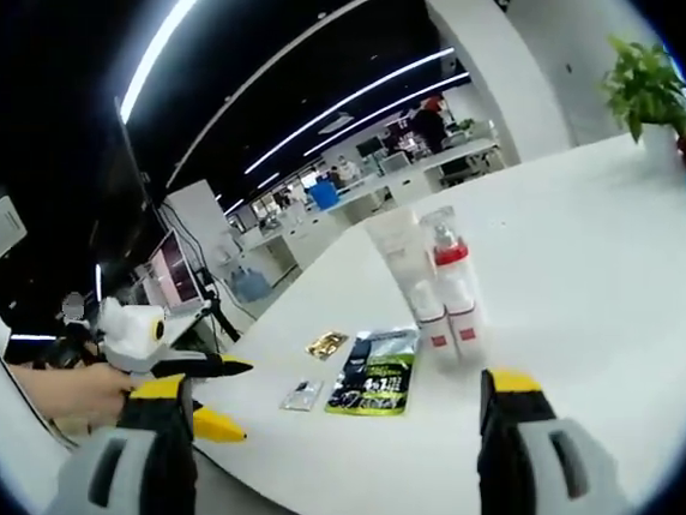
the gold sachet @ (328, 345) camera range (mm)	434
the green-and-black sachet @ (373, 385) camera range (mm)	289
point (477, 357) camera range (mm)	233
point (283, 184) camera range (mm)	5216
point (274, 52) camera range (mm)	2097
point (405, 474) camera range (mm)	159
